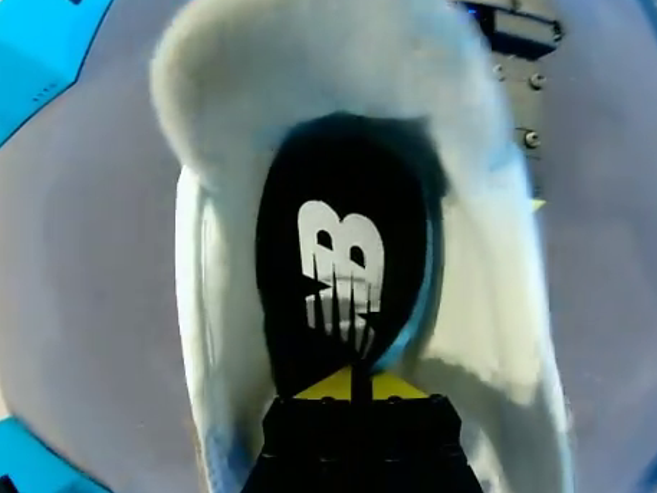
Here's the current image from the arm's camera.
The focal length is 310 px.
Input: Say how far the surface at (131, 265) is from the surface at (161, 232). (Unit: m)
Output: Around 0.034 meters.
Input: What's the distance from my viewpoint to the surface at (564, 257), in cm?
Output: Around 12.9 centimeters.
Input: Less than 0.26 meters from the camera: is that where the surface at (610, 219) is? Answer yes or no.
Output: Yes.
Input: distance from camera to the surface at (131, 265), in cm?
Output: Around 16.4 centimeters.
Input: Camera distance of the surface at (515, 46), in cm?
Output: Around 6.5 centimeters.
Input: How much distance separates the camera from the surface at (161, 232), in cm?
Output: Around 16.0 centimeters.
